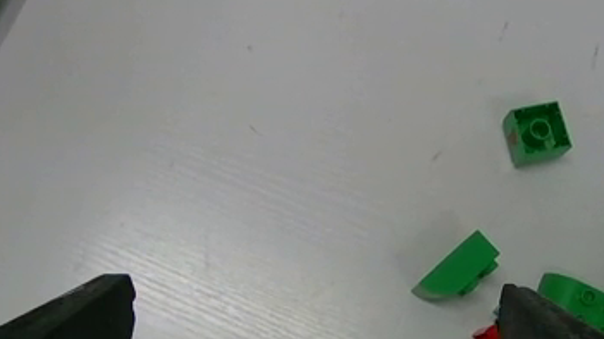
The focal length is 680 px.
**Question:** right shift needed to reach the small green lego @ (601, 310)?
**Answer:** Yes.

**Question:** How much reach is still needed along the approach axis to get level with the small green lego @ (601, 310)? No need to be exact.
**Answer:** Around 13 centimetres.

